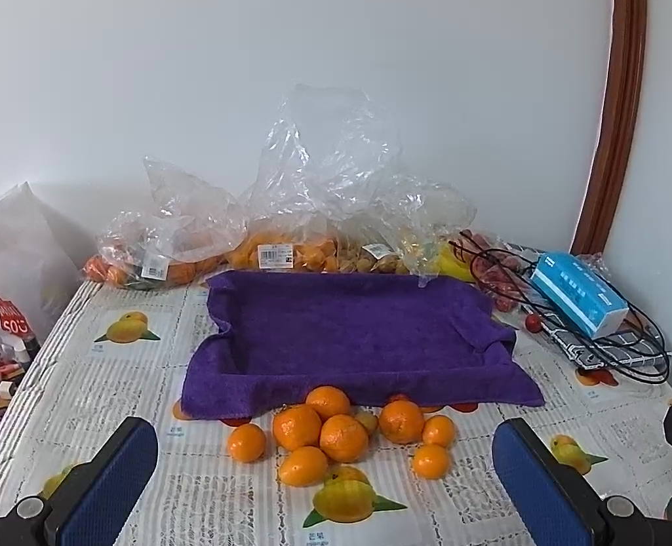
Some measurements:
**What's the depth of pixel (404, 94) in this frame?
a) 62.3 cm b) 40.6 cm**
a

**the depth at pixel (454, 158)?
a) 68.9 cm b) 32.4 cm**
a

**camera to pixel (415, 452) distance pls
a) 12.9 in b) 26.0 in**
a

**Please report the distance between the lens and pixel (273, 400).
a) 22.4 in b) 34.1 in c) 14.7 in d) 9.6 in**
c

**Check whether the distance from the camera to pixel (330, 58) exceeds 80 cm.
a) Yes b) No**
b

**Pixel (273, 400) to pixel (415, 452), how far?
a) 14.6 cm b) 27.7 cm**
a

